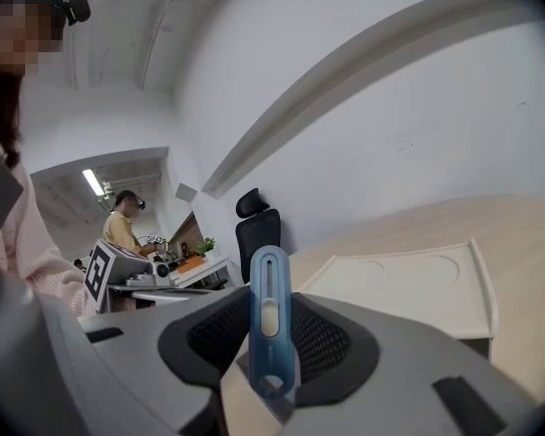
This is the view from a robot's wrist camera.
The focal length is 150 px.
- Where along the depth axis is the knife seen at x=271, y=318, counting from the camera? Use a full sentence.
- The knife seen at x=271, y=318 sits 9.8 cm from the camera.
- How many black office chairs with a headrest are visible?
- One
- Check whether the distance from the camera to pixel x=267, y=184 is below 60 cm. (Y/N)
- N
- How far do you reckon the spot seen at x=400, y=283 is from the knife seen at x=271, y=318? Use a full sentence.
- Measured in 3D, the distance from the spot seen at x=400, y=283 to the knife seen at x=271, y=318 is 17.6 cm.
- How far is pixel x=353, y=240 from where the picture was taken? Use a full sentence.
- Looking through the camera, pixel x=353, y=240 is about 56.1 cm away.
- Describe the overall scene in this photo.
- A gripper holds a blue tool with a pale slider above a light wooden table, where a white tray-like object lies. Behind it is a white-walled room with a black office chair, a green plant and a person in a yellow top wearing a headset. Part of another person in pink is visible at the left edge, near a black-and-white marker.
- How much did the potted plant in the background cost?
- The photo can't show what the plant cost, so I can't tell.
